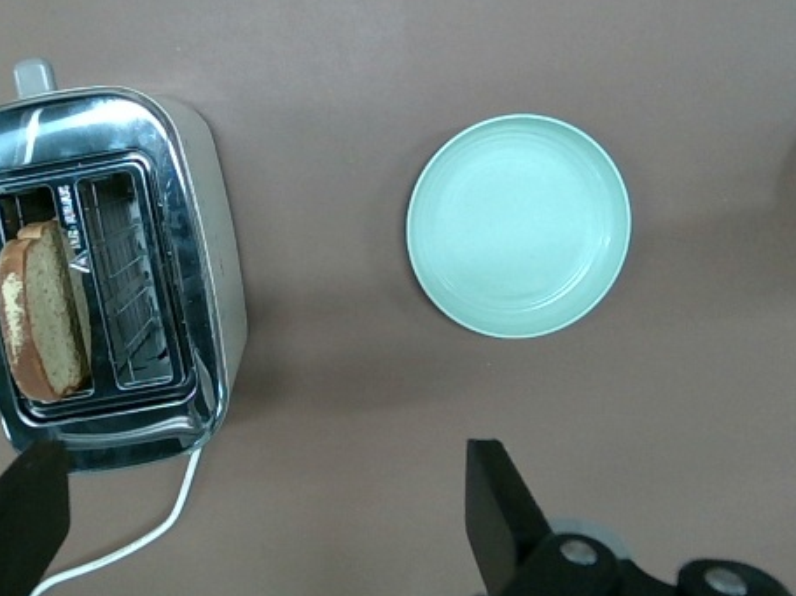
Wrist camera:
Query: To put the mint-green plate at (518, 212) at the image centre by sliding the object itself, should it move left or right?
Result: Left
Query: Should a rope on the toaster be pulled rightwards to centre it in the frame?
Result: Yes
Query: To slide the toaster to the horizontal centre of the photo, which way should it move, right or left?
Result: Right
